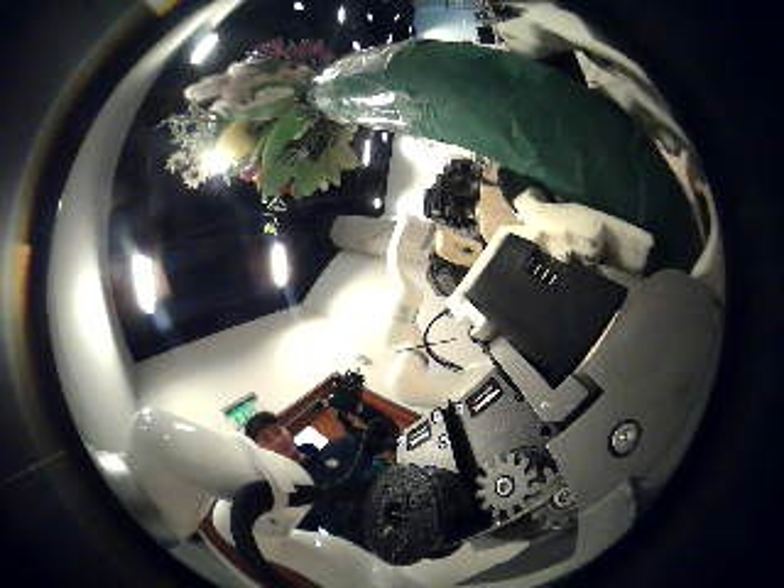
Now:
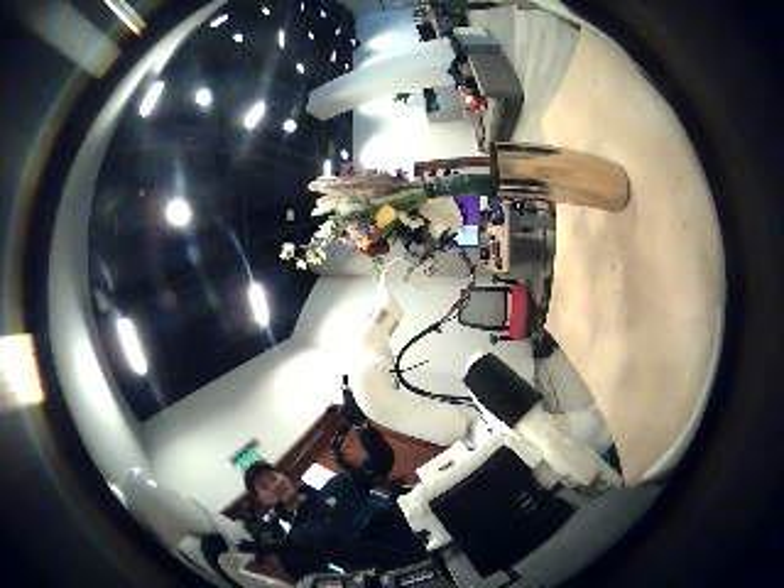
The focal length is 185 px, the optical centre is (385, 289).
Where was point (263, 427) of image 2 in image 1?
[263, 383]
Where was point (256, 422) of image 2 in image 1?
[256, 378]
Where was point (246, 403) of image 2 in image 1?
[250, 357]
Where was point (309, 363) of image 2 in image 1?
[319, 330]
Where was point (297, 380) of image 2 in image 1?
[304, 344]
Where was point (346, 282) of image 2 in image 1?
[367, 261]
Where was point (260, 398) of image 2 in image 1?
[265, 355]
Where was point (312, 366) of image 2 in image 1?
[321, 333]
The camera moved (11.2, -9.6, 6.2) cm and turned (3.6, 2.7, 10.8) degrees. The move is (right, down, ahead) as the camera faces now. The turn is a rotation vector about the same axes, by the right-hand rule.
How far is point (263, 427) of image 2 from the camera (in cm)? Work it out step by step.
In image 1: (263, 383)
Lens distortion: too large to triangulate
Depth: about 121.3 cm
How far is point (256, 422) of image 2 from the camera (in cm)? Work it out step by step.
In image 1: (256, 378)
Lens distortion: too large to triangulate
Depth: about 124.3 cm
